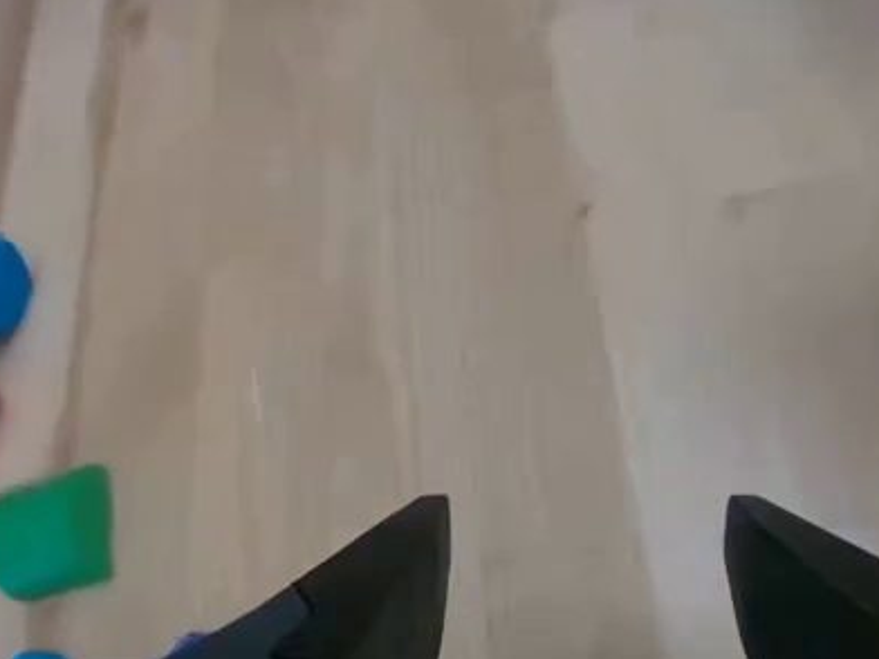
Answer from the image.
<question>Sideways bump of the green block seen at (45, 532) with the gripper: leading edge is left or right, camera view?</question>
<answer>Left</answer>
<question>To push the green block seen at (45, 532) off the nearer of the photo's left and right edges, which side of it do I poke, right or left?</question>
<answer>Right</answer>
